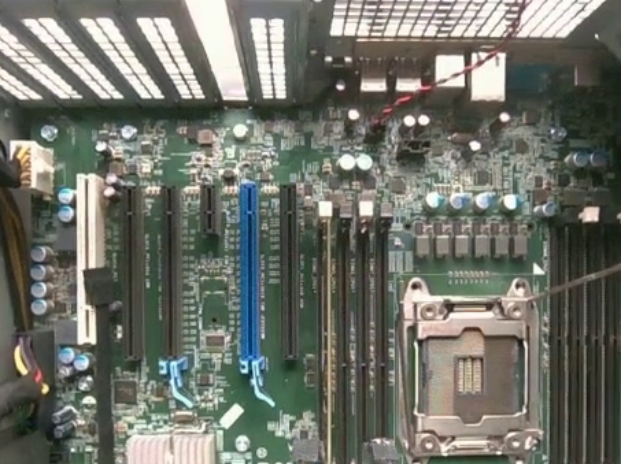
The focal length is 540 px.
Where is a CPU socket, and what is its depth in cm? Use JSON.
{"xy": [468, 367], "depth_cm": 28.7}
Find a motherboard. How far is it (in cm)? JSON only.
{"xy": [336, 274], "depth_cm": 28.5}
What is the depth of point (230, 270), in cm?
28.6
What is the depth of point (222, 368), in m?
0.286
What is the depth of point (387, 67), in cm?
27.2
